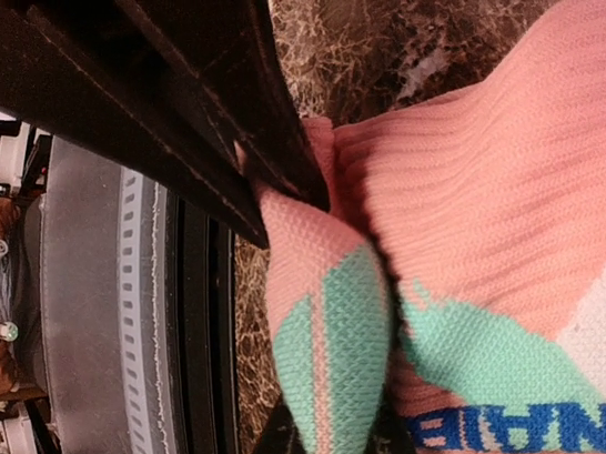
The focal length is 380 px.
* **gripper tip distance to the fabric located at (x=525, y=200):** 6 centimetres
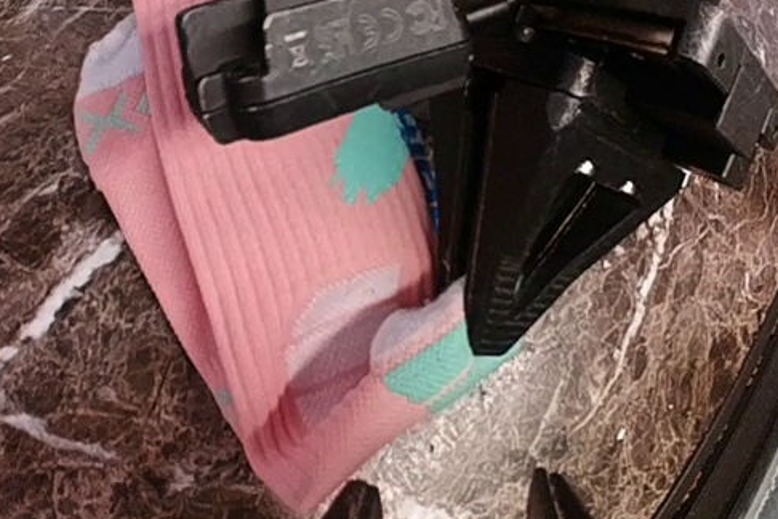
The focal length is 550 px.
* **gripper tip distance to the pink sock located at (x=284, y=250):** 8 centimetres
